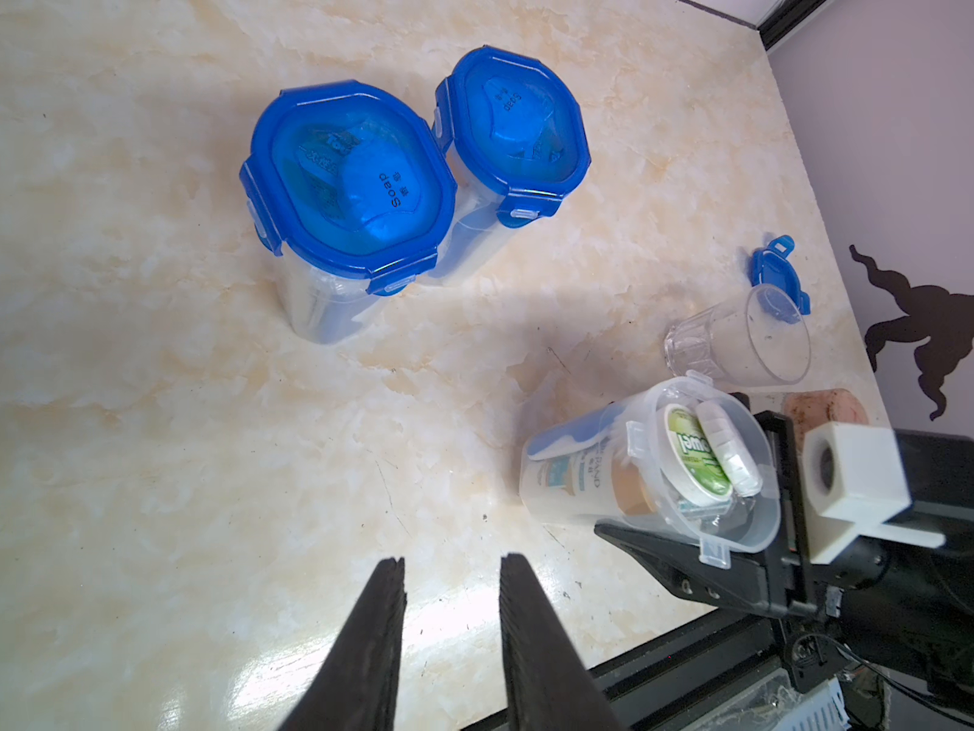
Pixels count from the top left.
Q1. Does the tan-capped bottle appear on the left or right relative to the tool tip? Tell me briefly.
A1. Right, judging by the image.

Q2. Please estimate the fingertips' distance from the white soap disc. Measure in centimeters. Tell me briefly.
A2. 16.9cm from the fingertips.

